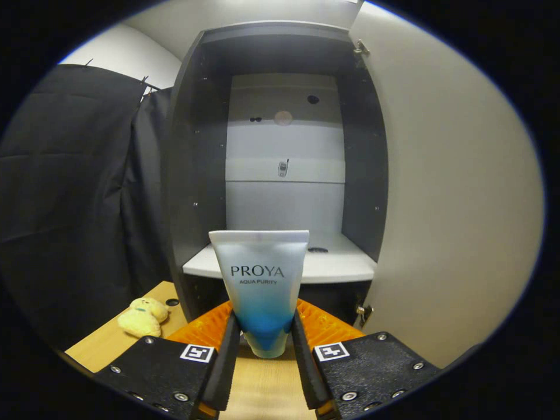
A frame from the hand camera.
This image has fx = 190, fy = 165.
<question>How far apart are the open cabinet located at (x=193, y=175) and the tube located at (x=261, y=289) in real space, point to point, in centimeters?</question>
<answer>31.0</answer>
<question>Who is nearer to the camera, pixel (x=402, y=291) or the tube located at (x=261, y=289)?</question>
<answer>tube located at (x=261, y=289)</answer>
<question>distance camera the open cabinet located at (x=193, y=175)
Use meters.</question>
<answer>0.331</answer>
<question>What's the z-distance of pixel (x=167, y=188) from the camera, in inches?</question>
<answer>9.8</answer>
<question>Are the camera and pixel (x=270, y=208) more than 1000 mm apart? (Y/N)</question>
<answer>N</answer>
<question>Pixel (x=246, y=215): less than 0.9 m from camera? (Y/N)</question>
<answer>Y</answer>
